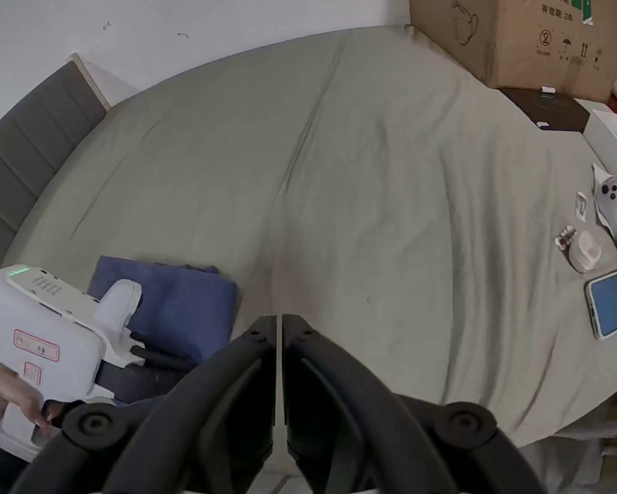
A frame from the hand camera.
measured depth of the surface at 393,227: 11.6 inches
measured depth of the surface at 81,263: 14.3 inches
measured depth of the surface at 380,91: 17.9 inches
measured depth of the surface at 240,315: 10.8 inches
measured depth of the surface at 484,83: 16.8 inches
